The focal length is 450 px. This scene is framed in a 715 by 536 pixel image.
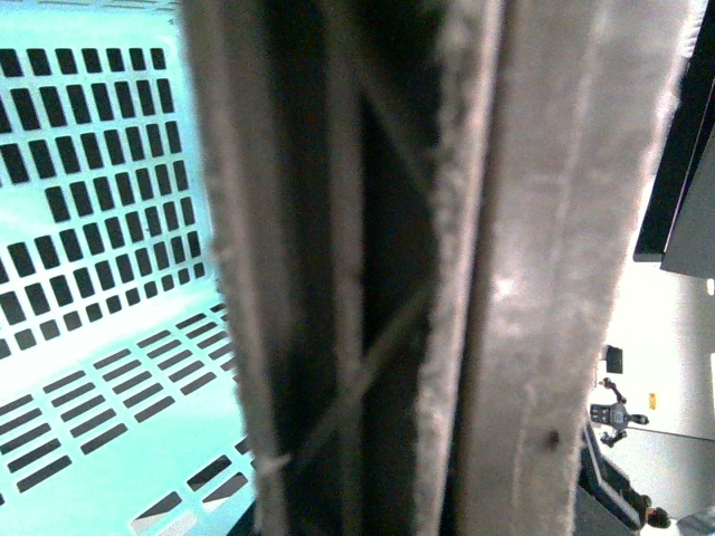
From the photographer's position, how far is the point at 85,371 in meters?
0.285

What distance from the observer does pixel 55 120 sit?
241mm

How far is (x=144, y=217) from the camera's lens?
298mm

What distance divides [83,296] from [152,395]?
0.078 m

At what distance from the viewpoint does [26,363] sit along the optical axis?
263mm

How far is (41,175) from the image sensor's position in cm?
24.5

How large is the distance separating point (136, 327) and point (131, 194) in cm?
9.4

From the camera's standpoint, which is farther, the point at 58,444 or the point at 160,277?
the point at 160,277

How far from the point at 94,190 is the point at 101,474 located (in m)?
0.161

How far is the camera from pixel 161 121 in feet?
0.940

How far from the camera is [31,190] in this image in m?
0.243

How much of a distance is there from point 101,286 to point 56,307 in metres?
0.028

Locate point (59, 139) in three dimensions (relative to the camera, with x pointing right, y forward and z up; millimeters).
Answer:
(-166, 246, 75)

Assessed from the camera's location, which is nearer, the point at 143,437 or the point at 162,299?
the point at 143,437

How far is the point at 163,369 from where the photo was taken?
289mm

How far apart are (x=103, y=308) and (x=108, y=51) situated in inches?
6.18

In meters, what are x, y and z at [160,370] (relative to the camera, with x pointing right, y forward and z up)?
(-0.128, 0.288, -0.063)

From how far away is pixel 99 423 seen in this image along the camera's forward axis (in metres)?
0.251

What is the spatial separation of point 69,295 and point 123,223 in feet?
0.179

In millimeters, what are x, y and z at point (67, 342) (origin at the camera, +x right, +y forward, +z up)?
(-183, 279, -44)
